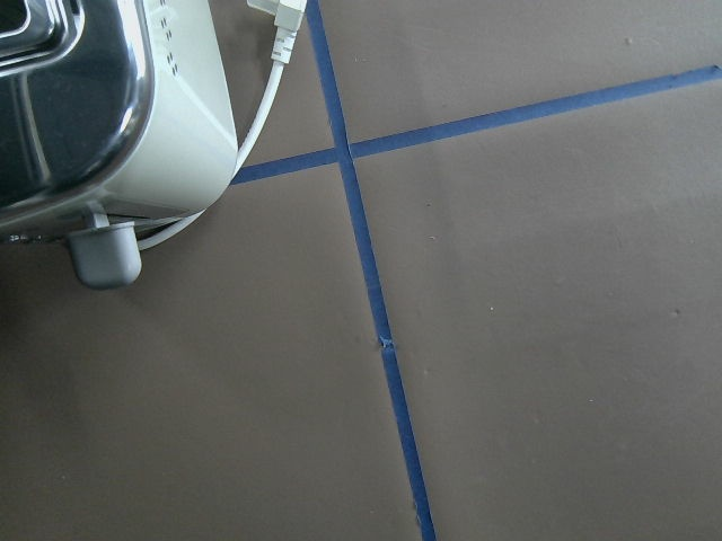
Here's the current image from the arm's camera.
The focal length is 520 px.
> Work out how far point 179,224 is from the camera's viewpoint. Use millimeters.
Somewhere near 346 mm.
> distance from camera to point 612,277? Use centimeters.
Roughly 36.7 cm from the viewpoint.
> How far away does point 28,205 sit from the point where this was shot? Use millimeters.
175 mm.
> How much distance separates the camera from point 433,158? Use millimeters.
Approximately 356 mm.
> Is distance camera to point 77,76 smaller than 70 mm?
Nope.
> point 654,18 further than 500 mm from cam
Nope.
